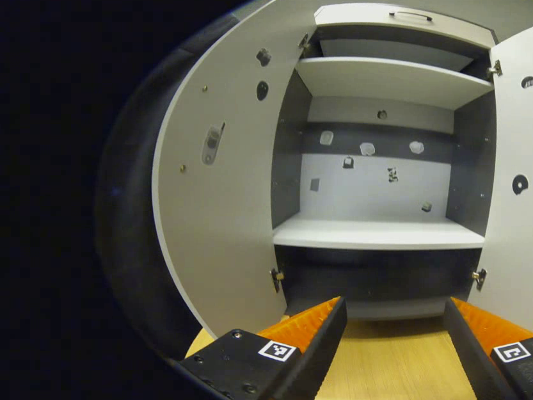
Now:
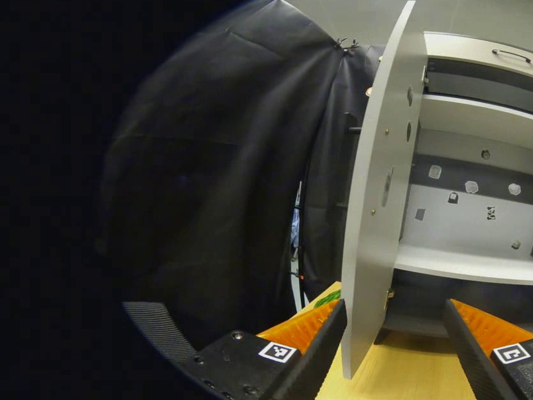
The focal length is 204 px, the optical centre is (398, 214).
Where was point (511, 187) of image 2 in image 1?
[413, 145]
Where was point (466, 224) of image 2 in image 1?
[366, 189]
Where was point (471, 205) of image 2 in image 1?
[370, 168]
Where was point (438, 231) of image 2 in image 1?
[336, 200]
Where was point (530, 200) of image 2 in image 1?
[436, 158]
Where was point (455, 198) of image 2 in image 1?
[350, 163]
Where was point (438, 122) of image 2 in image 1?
[326, 87]
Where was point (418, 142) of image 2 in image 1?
[307, 109]
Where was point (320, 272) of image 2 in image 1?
hidden
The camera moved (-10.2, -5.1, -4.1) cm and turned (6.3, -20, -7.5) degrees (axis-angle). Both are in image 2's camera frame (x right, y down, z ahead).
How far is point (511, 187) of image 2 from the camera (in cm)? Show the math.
Match in image 1: (413, 145)
Lens distortion: too large to triangulate
Estimated depth ≈ 61.2 cm
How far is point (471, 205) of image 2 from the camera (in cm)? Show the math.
Match in image 1: (370, 168)
Lens distortion: too large to triangulate
Estimated depth ≈ 64.9 cm
